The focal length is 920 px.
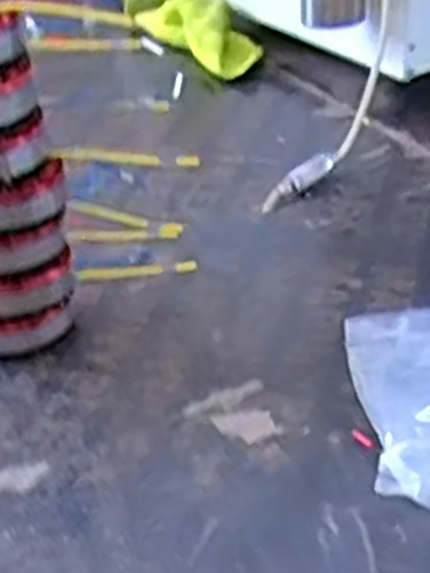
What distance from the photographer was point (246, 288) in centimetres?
70.6

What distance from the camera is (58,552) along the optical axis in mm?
487

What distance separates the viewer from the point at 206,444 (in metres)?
0.553

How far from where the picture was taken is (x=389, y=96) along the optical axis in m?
0.982

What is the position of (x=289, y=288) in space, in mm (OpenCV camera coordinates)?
(56, 2, 701)

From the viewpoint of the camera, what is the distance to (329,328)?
25.63 inches

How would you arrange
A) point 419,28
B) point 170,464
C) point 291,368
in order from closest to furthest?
1. point 170,464
2. point 291,368
3. point 419,28

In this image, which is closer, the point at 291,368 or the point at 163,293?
the point at 291,368

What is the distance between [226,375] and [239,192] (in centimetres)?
26.1

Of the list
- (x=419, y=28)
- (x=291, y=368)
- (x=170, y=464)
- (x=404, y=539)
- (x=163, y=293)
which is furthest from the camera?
(x=419, y=28)

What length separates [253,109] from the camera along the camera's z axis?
1.008 meters

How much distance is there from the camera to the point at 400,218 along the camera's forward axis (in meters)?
0.778

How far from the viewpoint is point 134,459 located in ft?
1.791

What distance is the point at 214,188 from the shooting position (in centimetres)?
84.2

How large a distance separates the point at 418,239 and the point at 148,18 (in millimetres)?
588

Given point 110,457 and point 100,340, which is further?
point 100,340

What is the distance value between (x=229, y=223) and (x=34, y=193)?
0.236 metres

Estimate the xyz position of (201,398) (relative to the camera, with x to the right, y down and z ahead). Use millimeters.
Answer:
(-9, 73, 593)

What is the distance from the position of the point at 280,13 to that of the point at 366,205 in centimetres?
36.0

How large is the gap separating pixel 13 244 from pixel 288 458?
22.3cm

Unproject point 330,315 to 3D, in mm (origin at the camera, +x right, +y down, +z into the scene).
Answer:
(84, 21, 665)

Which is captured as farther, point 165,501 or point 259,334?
point 259,334

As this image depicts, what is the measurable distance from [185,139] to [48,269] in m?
0.348
